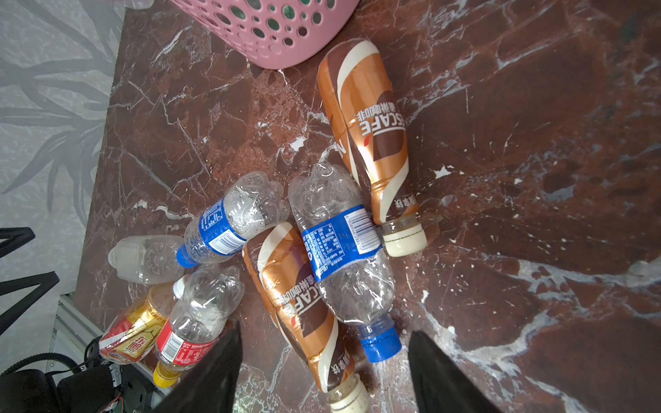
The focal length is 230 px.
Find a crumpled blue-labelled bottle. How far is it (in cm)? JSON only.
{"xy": [343, 257], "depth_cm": 19.3}
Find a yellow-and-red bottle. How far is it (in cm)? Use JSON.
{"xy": [130, 334], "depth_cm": 29.0}
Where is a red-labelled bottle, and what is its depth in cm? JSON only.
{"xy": [193, 321], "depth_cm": 24.6}
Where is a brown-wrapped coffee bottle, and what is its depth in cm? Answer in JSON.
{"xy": [296, 296], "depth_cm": 19.2}
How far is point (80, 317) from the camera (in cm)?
49.1
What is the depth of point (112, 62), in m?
0.59
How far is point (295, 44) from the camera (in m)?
0.25
